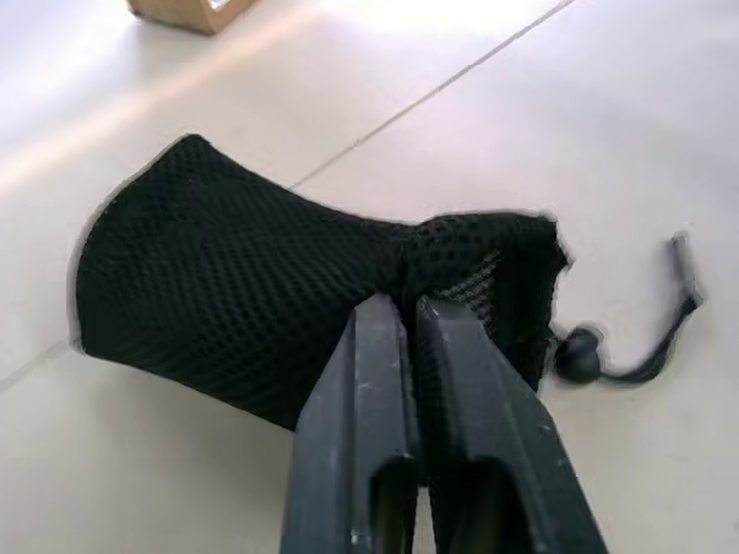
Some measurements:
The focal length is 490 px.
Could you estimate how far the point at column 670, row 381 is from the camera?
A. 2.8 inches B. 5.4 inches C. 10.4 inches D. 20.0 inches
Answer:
B. 5.4 inches
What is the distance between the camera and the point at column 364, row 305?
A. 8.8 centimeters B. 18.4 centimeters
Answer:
A. 8.8 centimeters
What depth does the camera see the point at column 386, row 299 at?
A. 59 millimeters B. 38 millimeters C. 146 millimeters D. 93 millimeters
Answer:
D. 93 millimeters
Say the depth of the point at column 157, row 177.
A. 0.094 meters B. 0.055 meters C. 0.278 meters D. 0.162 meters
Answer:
D. 0.162 meters
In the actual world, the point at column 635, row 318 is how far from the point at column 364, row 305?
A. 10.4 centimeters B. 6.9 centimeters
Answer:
A. 10.4 centimeters
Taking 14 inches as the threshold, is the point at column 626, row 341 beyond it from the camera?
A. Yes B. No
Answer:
B. No
